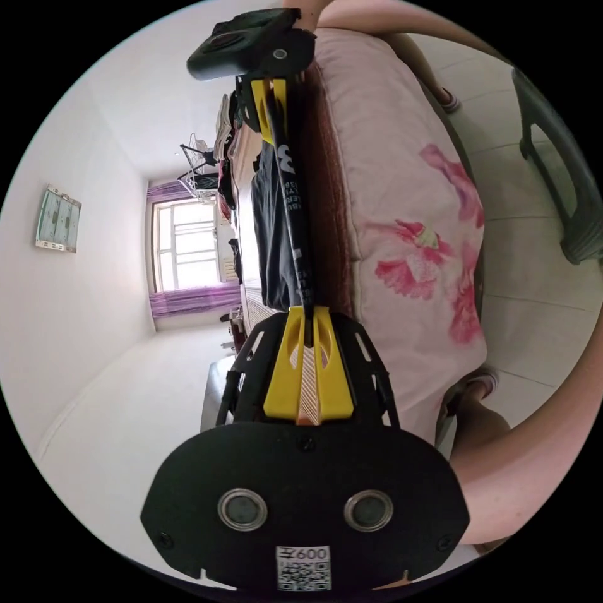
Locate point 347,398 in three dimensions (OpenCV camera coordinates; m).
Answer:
(0.019, 0.040, 0.065)

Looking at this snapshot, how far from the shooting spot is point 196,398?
4.936ft

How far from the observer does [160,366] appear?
2.01 metres

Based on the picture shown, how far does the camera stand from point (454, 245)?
156 mm

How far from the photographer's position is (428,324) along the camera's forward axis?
17.5 cm

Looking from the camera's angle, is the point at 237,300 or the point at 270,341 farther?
the point at 237,300

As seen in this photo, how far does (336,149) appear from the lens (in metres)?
0.17

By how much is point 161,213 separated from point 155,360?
3323mm

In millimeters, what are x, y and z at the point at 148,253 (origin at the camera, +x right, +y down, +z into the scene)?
(-3436, -1095, 3039)

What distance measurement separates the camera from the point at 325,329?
10.3 cm

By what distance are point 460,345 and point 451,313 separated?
0.05m

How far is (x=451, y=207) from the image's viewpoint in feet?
0.47

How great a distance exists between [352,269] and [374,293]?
0.04 metres

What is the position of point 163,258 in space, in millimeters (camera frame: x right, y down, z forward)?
(-3190, -1012, 3354)

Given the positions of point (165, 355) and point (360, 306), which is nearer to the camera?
point (360, 306)

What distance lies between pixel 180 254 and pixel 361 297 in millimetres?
4476

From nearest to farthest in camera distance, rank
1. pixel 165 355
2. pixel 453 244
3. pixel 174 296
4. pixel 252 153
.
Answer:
pixel 453 244 → pixel 252 153 → pixel 165 355 → pixel 174 296

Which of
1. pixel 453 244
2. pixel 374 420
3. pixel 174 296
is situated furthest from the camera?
pixel 174 296

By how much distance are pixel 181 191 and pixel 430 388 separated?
482.9 centimetres

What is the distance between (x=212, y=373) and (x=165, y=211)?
3.92 metres

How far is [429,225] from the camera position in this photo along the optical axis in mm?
151

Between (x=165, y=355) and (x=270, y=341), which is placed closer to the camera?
(x=270, y=341)

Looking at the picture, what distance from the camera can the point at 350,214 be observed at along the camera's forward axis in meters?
0.18
